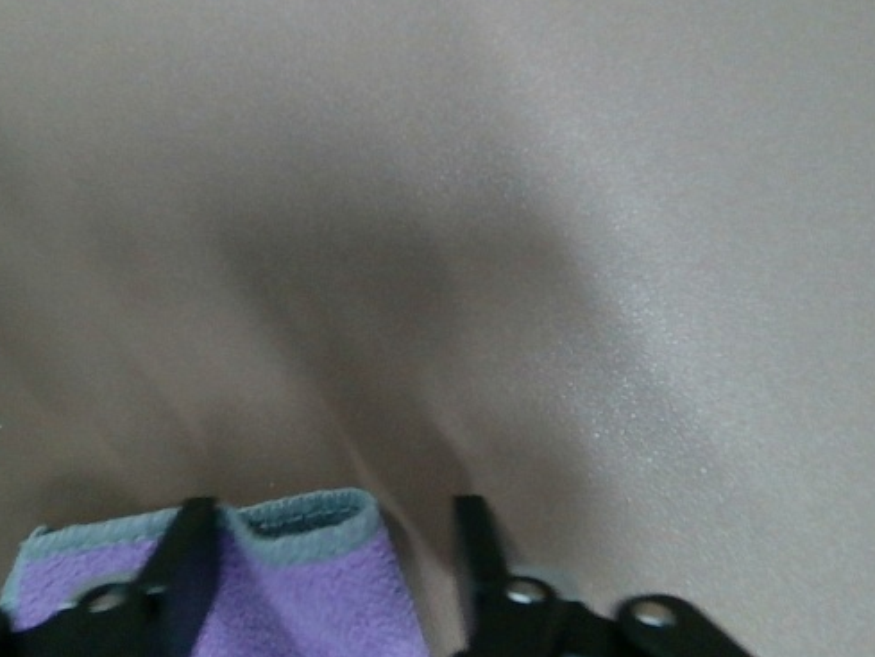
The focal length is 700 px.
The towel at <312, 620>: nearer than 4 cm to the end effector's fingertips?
Yep
